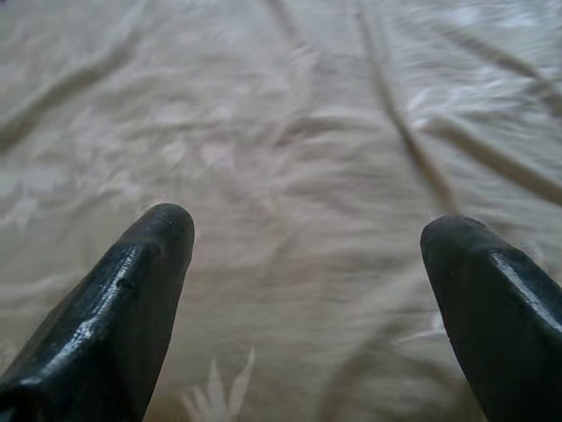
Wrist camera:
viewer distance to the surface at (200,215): 29.7 cm
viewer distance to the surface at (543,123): 36.5 cm
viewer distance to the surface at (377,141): 34.4 cm
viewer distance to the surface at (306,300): 26.0 cm
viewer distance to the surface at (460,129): 35.1 cm
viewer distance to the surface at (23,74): 38.7 cm
